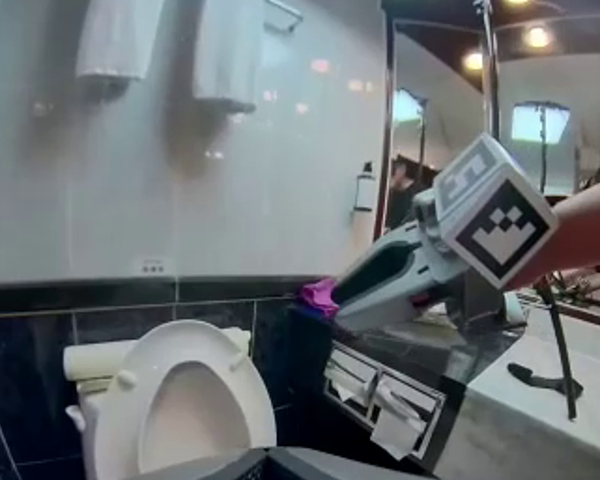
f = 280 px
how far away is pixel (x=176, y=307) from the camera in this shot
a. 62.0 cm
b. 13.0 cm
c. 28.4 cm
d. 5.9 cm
a
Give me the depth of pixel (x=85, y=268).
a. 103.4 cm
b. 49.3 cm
b
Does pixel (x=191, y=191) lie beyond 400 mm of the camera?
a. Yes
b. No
a
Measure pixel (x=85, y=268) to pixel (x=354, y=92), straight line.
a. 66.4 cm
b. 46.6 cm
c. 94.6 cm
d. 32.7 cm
c
